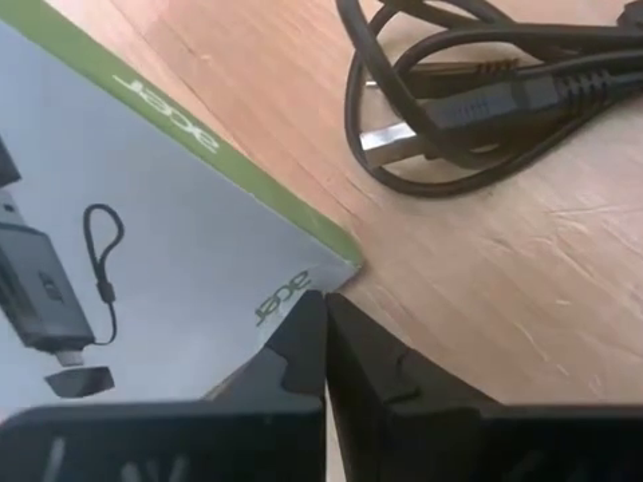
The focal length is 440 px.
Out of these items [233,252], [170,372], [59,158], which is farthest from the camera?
[170,372]

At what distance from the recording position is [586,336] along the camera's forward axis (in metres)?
0.091

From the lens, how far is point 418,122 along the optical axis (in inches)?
3.42

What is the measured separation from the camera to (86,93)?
0.069 m

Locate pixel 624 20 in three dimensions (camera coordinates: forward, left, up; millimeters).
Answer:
(94, -63, 46)

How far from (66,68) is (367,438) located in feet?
0.255

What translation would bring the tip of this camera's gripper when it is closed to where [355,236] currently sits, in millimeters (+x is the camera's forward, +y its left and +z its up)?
(7, -5, 20)

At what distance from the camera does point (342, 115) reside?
124 millimetres

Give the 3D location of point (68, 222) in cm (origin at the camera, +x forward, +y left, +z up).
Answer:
(8.3, 5.0, 0.4)

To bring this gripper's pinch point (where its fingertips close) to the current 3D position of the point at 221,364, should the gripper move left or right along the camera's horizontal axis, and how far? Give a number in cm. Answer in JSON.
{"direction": "left", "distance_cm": 3.1}

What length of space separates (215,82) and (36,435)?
0.136 metres

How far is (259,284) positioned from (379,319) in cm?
3.2

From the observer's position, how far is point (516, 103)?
0.090m

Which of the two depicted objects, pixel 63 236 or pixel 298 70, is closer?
pixel 63 236

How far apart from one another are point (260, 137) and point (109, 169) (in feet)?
0.212

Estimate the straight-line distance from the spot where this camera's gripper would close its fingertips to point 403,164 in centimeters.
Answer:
4.2

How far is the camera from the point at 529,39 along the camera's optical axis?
0.096 m

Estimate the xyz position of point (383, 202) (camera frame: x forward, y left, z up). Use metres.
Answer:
(0.115, -0.016, 0.010)

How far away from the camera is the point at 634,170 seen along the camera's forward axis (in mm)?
92

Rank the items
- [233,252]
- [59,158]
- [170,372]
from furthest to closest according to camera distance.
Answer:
[170,372], [233,252], [59,158]

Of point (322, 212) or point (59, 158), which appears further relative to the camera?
point (322, 212)

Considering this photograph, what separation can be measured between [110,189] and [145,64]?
11.0cm

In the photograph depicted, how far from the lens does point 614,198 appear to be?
3.66 inches

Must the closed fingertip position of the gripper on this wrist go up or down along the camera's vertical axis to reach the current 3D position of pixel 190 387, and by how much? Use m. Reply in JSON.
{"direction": "down", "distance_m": 0.023}

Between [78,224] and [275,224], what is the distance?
0.130 feet

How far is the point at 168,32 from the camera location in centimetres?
16.4
